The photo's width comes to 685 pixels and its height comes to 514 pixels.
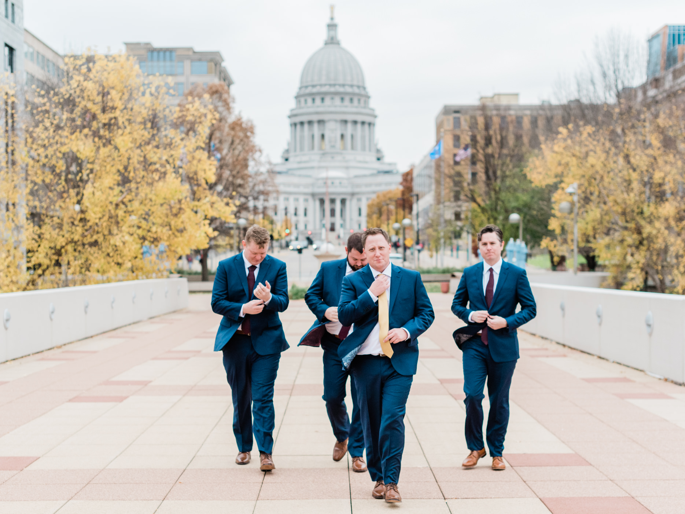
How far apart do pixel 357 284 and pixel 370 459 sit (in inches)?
51.4

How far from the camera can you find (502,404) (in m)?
6.20

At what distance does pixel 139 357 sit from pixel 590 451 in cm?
867

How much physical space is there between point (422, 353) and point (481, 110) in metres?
34.1

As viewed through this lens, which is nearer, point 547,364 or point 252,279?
point 252,279

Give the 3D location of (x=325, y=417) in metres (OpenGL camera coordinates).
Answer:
(-0.19, -1.81, -8.46)

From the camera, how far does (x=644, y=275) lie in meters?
23.8

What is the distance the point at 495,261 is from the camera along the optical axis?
6.29m

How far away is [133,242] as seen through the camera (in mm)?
21633

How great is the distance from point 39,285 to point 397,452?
16.6m

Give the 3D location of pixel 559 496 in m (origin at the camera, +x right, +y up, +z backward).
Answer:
(1.63, -1.80, -5.60)

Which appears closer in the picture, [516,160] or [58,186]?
[58,186]

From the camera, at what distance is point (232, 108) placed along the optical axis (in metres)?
40.7

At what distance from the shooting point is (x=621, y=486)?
5798 mm

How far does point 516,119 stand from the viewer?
77.7 meters

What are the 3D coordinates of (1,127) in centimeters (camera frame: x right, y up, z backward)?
(-793, 302, -1760)

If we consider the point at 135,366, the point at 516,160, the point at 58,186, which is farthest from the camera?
the point at 516,160

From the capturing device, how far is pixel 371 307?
5.23m

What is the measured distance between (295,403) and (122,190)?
575 inches

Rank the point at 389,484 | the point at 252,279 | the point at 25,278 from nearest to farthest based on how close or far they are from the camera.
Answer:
the point at 389,484 < the point at 252,279 < the point at 25,278

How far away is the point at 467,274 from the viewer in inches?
252

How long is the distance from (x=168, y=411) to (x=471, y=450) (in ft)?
12.8
